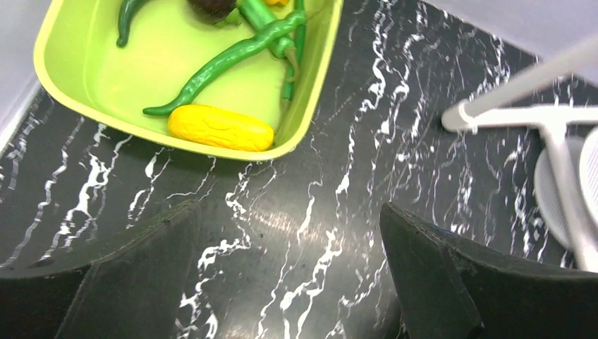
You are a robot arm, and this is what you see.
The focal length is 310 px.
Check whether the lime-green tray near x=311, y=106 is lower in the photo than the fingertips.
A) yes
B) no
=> B)
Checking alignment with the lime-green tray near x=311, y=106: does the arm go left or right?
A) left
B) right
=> B)
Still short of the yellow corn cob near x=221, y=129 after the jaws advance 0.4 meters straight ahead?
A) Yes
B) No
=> B)
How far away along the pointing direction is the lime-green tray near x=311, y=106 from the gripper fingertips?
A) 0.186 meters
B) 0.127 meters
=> A)
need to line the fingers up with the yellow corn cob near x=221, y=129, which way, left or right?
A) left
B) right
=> A)
